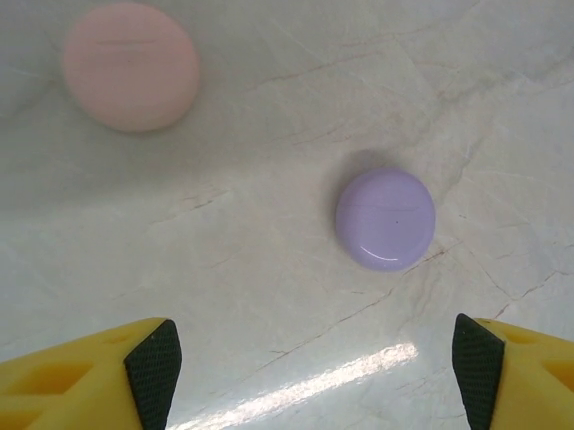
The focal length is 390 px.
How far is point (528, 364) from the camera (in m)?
0.067
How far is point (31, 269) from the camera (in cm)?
15.4
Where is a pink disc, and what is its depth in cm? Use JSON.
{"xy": [130, 59], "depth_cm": 15.0}
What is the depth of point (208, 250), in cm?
17.4
